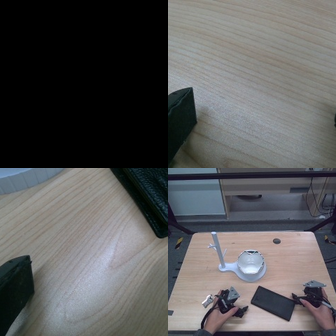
- depth of the point at (164, 177)
Report lengths in centimetres. Return JSON.
- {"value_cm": 11.4}
- Nearer to camera: the point at (70, 241), or the point at (88, 322)? Return JSON.
- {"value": "point at (88, 322)"}
- Estimate depth: the point at (17, 267). Report lengths in centimetres. Return JSON.
- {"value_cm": 7.2}
- Compute the depth of the point at (47, 226) in camera coordinates. Report lengths in centimetres. Return JSON.
- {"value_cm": 11.8}
